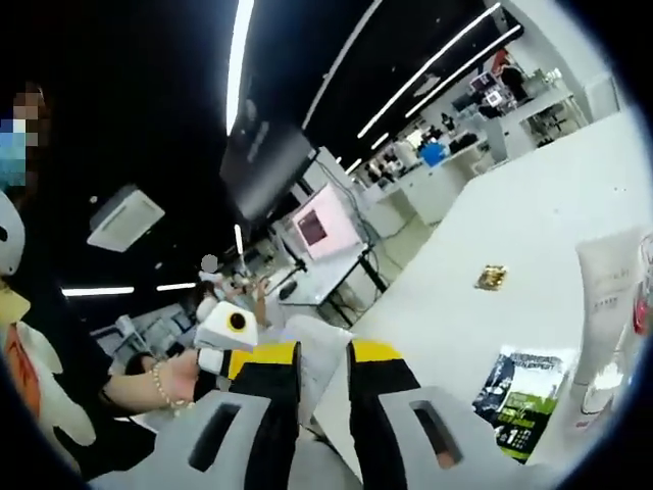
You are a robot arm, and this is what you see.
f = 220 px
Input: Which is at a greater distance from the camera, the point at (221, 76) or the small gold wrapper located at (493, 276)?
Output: The point at (221, 76) is the farther one.
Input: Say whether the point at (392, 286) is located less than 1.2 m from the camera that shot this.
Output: Yes
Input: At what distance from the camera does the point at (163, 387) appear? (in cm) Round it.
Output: 18 cm from the camera.
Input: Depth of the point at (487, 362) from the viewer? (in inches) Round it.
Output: It's 8 in away.
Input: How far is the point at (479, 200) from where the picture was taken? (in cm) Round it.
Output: 65 cm.
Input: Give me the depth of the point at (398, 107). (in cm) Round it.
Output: Somewhere near 435 cm.
